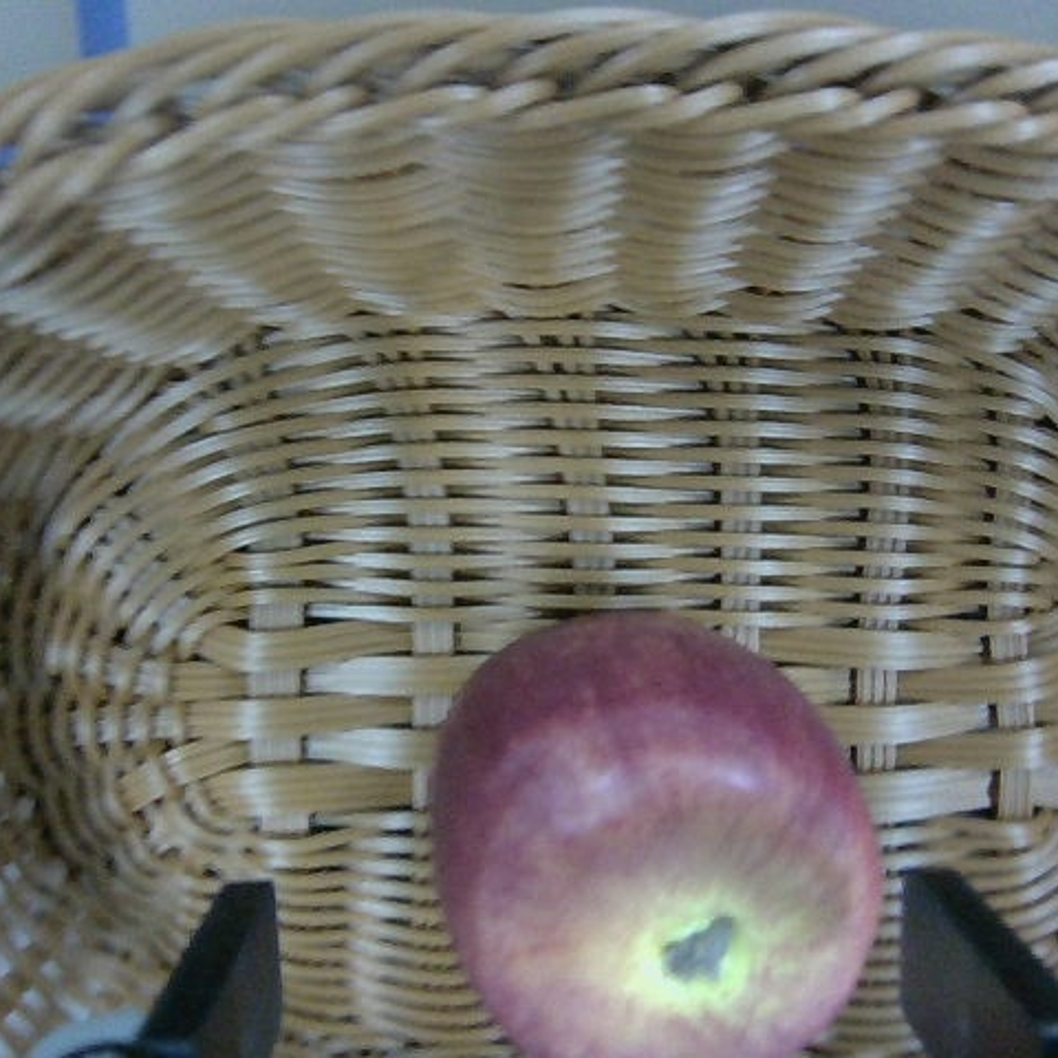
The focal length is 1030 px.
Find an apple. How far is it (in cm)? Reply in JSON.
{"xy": [662, 871], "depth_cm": 15.4}
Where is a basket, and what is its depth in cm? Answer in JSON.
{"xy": [274, 364], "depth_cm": 20.9}
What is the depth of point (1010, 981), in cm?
11.4
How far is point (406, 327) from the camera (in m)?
0.207
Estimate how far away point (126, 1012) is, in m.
0.217
